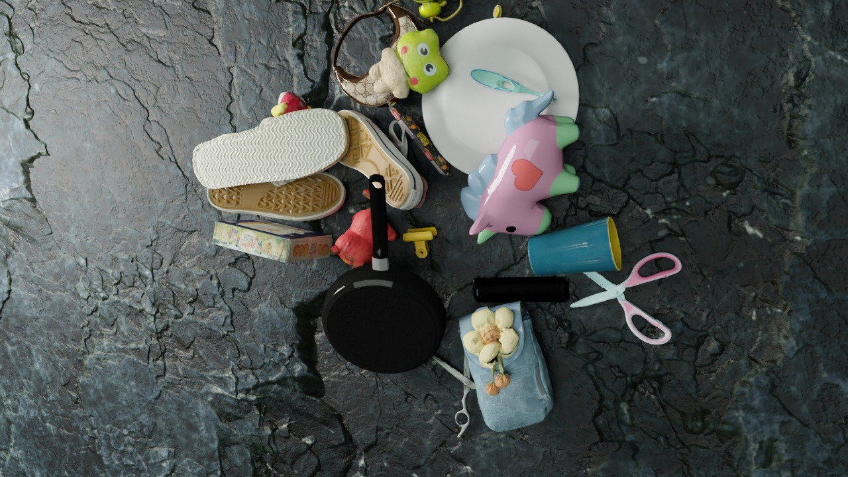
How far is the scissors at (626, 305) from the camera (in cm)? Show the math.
Edge pixels: (570, 306), (681, 263)
Actual span parallel to the image plane ≈ 17.5 cm
Span in the image = √((681 - 570)² + (306 - 263)²) = 119 px
Focal length ≈ 610 px
Distance from the camera = focal length × actual span / span in the image = 610 × 17.5 / 119 = 89.7 cm
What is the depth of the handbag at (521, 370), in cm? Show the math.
Edge pixels: (492, 307), (527, 426)
Actual span parallel to the image plane ≈ 18.8 cm
Span in the image = √((527 - 492)² + (426 - 307)²) = 124 px
Distance from the camera = focal length × actual span / span in the image = 610 × 18.8 / 124 = 92.5 cm
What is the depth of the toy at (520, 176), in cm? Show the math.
Edge pixels: (553, 93), (469, 232)
Actual span parallel to the image plane ≈ 23.7 cm
Span in the image = √((553 - 469)² + (232 - 93)²) = 162 px
Distance from the camera = focal length × actual span / span in the image = 610 × 23.7 / 162 = 89.2 cm
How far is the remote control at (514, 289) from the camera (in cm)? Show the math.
Edge pixels: (472, 290), (569, 289)
Actual span parallel to the image plane ≈ 15.2 cm
Span in the image = √((569 - 472)² + (290 - 289)²) = 97 px
Distance from the camera = focal length × actual span / span in the image = 610 × 15.2 / 97 = 95.6 cm
